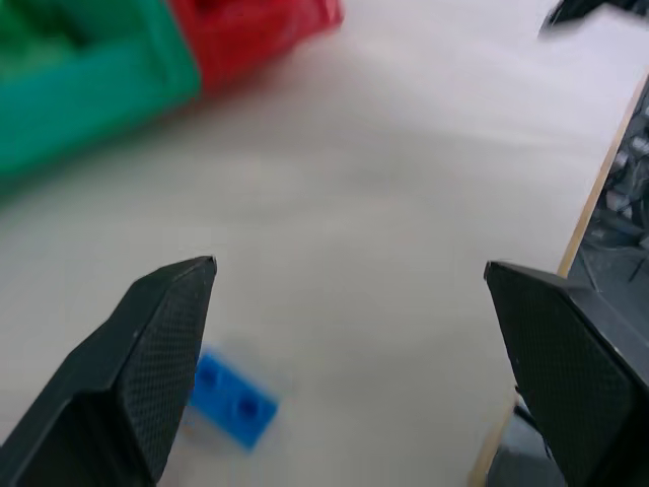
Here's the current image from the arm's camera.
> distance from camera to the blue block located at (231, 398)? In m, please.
0.128m.
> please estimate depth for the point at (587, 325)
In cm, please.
6.5cm.
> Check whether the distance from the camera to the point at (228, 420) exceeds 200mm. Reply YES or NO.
NO.
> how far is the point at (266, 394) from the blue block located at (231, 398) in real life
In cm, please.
1.1cm.
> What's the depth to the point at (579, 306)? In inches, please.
2.7in.
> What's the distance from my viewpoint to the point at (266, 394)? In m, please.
0.131m.
